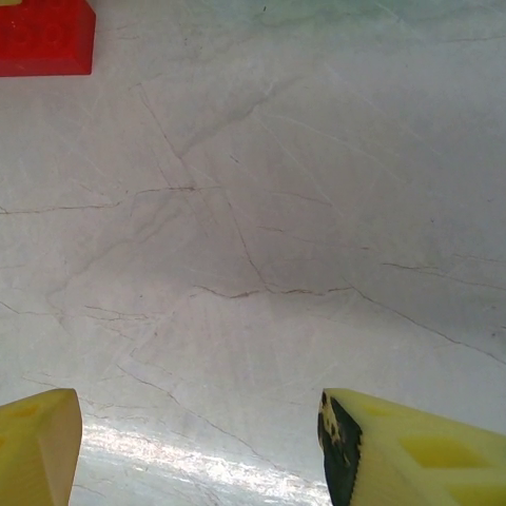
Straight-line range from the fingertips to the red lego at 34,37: 0.181 metres.
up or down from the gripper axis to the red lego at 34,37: Up.
